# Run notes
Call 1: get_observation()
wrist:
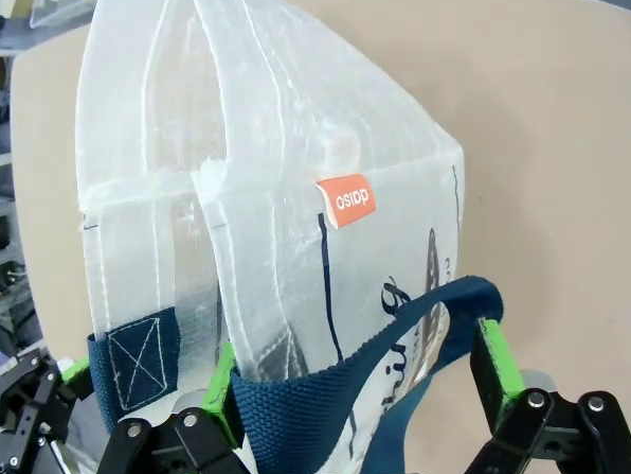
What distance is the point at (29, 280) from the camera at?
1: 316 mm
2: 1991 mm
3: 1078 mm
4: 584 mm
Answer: 4
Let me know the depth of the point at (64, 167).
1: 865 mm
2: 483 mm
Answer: 2
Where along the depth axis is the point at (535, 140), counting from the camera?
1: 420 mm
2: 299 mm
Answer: 2
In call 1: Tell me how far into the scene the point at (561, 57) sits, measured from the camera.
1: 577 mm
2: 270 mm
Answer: 2
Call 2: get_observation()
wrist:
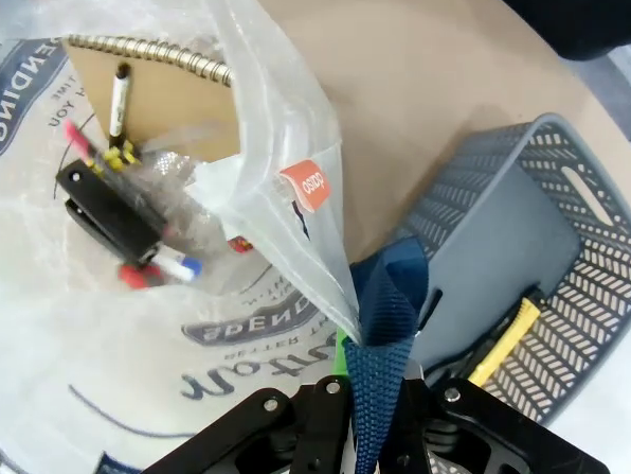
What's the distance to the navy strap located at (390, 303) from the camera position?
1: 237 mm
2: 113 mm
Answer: 2
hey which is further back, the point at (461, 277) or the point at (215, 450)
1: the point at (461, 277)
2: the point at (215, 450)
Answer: 1
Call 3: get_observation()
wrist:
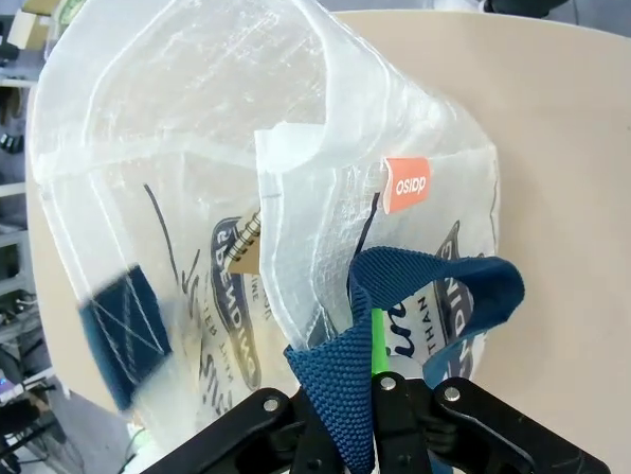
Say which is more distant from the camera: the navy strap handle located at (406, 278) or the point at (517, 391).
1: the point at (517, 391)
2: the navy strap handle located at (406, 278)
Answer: 1
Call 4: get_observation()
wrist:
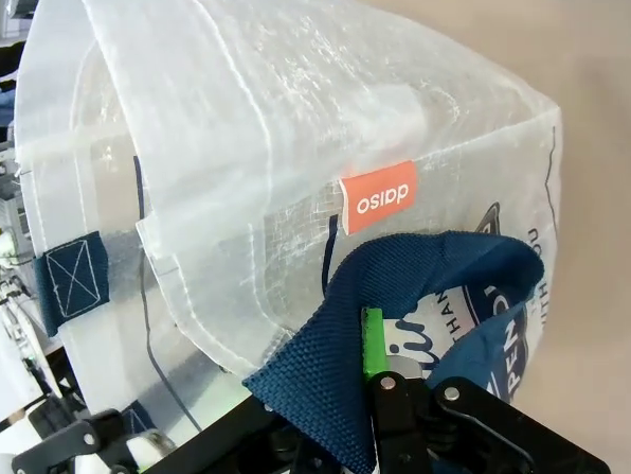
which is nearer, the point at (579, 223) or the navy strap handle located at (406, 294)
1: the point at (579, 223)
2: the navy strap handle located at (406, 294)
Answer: 2
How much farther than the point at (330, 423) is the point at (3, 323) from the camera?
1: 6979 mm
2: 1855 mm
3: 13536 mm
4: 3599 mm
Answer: 2
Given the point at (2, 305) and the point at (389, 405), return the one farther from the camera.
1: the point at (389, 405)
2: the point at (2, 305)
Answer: 2
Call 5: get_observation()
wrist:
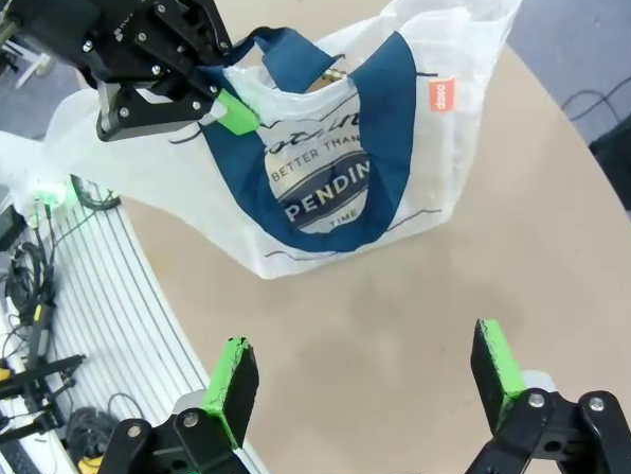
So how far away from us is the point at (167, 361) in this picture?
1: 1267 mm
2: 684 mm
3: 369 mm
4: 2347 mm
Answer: 2
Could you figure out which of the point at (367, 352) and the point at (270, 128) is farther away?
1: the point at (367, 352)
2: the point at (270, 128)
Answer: 1
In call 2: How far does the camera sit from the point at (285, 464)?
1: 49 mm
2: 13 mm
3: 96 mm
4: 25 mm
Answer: 3
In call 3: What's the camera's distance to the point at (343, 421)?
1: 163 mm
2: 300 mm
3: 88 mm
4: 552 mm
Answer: 3
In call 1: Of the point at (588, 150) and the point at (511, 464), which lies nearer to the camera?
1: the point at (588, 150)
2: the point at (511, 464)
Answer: 2
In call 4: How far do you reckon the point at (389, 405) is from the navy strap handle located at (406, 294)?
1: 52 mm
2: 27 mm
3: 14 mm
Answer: 1
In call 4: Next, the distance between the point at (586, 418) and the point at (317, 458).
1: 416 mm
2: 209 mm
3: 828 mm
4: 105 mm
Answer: 1
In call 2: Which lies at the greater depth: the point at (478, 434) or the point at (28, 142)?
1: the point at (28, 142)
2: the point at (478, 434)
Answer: 1
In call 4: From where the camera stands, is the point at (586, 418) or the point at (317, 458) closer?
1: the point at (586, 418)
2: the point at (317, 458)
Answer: 2
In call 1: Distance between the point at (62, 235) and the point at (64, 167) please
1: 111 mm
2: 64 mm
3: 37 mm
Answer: 1
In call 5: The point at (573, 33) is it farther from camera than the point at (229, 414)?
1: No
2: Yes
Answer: 2
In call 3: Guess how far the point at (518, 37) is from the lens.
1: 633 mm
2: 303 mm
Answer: 2
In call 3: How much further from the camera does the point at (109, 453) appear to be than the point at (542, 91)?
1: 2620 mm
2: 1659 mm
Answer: 2
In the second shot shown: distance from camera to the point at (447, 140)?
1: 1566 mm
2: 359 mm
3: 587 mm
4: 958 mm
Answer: 2
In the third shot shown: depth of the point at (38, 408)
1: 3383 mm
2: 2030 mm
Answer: 2
